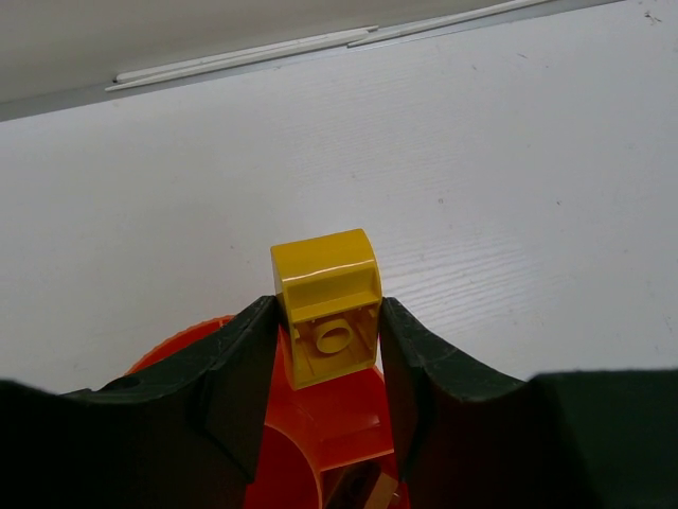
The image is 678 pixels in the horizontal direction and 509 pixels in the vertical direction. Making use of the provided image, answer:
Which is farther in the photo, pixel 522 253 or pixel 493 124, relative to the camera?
pixel 493 124

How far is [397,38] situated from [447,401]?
37.1 centimetres

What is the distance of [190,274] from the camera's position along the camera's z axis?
0.29 metres

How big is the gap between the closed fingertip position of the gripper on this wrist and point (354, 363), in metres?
0.02

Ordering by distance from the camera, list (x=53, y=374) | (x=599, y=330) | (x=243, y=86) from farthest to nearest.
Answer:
(x=243, y=86), (x=599, y=330), (x=53, y=374)

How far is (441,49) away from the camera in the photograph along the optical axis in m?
0.35

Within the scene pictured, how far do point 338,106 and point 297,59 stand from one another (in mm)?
60

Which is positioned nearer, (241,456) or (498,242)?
(241,456)

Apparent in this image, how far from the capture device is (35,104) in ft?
1.09

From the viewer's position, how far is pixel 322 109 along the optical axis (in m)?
0.33

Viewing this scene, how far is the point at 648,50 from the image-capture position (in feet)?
1.19

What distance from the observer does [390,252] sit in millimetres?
303

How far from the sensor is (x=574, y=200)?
32.0cm

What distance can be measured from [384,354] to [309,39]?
318 millimetres

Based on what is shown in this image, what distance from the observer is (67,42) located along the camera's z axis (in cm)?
30.9

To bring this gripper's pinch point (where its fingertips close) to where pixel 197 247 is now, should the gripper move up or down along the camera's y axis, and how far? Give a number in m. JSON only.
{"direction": "up", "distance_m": 0.025}

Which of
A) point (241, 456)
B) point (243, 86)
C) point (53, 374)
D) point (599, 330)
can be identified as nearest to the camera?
point (241, 456)

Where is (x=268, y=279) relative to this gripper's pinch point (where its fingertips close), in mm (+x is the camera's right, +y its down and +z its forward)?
(-46, -3, 144)

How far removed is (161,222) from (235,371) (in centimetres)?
24.2

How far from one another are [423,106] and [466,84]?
44 mm

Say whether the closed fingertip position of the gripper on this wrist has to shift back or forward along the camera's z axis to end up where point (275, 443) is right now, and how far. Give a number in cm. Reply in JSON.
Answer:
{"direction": "forward", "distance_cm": 2.1}

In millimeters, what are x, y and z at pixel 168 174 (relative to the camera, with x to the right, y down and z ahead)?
(-131, -65, 312)

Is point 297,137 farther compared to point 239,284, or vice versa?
point 297,137

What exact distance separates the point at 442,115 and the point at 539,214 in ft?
0.36

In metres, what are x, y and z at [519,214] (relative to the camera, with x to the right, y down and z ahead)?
(0.136, -0.035, 0.315)

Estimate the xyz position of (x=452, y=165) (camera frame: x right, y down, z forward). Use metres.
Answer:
(0.087, -0.074, 0.324)

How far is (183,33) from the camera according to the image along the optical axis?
1.085 ft
